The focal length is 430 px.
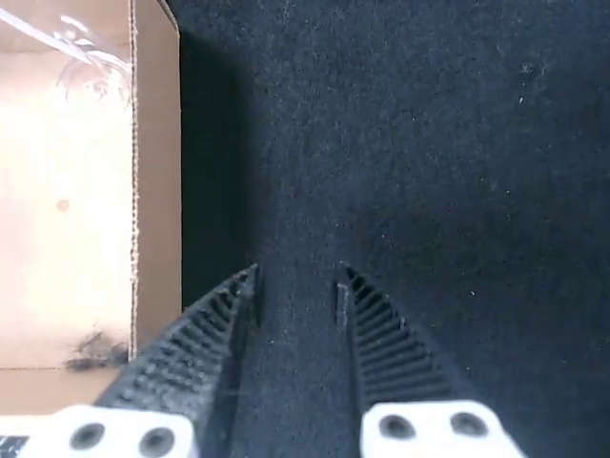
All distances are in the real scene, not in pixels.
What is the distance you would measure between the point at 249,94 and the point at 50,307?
0.12 meters

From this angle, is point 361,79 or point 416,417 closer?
point 416,417

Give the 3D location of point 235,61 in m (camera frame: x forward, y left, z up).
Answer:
(0.184, 0.027, 0.069)

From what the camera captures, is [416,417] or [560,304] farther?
[560,304]

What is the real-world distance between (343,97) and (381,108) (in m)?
0.02

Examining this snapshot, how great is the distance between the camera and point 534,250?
17.1 cm

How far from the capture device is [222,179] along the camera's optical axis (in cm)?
18.1

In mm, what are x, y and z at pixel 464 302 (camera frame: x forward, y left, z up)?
(172, -66, -31)

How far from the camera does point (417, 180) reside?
0.18 meters

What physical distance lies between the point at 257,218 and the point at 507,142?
105mm

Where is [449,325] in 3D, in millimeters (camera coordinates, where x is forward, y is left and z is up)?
(172, -60, -40)

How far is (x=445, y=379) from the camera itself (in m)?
0.09

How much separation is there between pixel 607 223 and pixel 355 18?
13.1 cm

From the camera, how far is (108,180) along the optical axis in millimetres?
183

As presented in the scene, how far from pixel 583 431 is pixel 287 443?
11.5 centimetres

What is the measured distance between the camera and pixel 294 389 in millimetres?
174

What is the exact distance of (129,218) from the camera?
0.18 metres

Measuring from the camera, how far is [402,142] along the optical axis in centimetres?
17.7

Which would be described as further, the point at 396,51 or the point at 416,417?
the point at 396,51

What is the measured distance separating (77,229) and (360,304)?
0.13 metres

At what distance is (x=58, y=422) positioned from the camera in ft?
0.25
